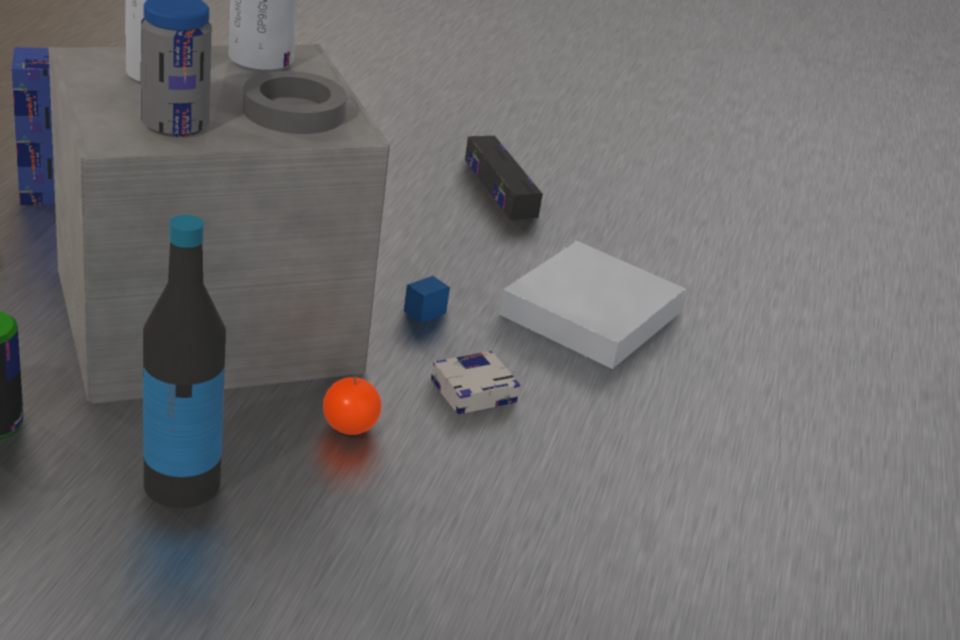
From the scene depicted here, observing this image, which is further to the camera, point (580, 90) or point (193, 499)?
point (580, 90)

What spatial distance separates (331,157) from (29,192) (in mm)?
589

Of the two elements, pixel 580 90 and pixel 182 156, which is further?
pixel 580 90

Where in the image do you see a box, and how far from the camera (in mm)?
(503,177), 1922 mm

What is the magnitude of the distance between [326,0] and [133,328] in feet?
4.430

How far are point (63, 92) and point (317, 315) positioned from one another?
1.171ft

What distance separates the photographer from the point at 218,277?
1.385m

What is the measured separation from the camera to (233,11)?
4.805 feet

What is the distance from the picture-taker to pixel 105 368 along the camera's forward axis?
139.6 centimetres

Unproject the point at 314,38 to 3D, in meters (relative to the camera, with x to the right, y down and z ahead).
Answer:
(-0.302, -0.514, 2.394)

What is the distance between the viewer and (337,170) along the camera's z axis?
136.7cm

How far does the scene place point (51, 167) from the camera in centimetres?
173.0

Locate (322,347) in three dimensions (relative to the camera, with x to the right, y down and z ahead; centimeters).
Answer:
(-17.9, 3.1, 148.6)

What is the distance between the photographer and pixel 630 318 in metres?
1.638

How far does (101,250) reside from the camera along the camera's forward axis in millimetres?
1318

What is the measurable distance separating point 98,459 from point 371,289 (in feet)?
1.134

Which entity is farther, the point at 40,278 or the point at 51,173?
the point at 51,173

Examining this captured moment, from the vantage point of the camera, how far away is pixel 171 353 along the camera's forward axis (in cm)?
119.6
